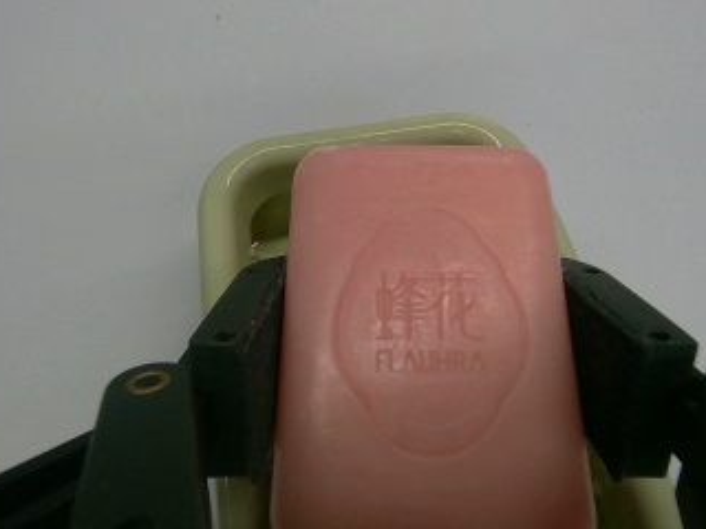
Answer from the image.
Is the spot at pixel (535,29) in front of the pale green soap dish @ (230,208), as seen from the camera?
No

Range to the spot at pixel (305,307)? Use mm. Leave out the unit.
81

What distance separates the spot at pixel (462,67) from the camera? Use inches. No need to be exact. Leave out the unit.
7

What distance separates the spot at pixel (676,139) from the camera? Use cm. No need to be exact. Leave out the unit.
16

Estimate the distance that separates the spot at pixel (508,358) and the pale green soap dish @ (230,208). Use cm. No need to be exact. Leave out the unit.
7

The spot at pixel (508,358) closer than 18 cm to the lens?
Yes

